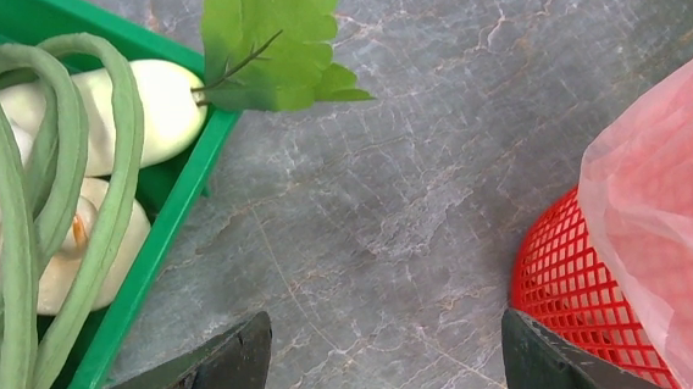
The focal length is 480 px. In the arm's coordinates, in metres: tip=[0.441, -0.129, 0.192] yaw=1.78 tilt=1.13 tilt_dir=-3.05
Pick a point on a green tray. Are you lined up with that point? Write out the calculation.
Green tray: pixel (33, 11)
Where the gripper would land if lowered straight down: (323, 356)
Error right in the image ≈ -0.172 m
Error up in the image ≈ 0.184 m
Image right, in the arm's axes = (cos(yaw), sin(yaw)) = (cos(1.78), sin(1.78)) = (-0.208, 0.978)
Image up, in the arm's axes = (-sin(yaw), cos(yaw)) = (-0.978, -0.208)
Move = error right * image right + error up * image up = -0.172 * (-0.208, 0.978) + 0.184 * (-0.978, -0.208) = (-0.144, -0.206) m
New position = tip + move = (0.441, -0.129) + (-0.144, -0.206) = (0.297, -0.335) m
Length of the move = sqrt((-0.144)^2 + (-0.206)^2) = 0.251 m
Lined up (within 0.02 m)? 0.251 >= 0.02, so no
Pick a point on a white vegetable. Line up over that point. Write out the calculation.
White vegetable: pixel (173, 116)
Where the gripper would land if lowered straight down: (323, 356)
Error right in the image ≈ -0.091 m
Error up in the image ≈ 0.121 m
Image right, in the arm's axes = (cos(yaw), sin(yaw)) = (cos(1.78), sin(1.78)) = (-0.208, 0.978)
Image up, in the arm's axes = (-sin(yaw), cos(yaw)) = (-0.978, -0.208)
Move = error right * image right + error up * image up = -0.091 * (-0.208, 0.978) + 0.121 * (-0.978, -0.208) = (-0.099, -0.114) m
New position = tip + move = (0.441, -0.129) + (-0.099, -0.114) = (0.342, -0.243) m
Length of the move = sqrt((-0.099)^2 + (-0.114)^2) = 0.151 m
Lined up before the move (within 0.02 m)? 0.151 >= 0.02, so no
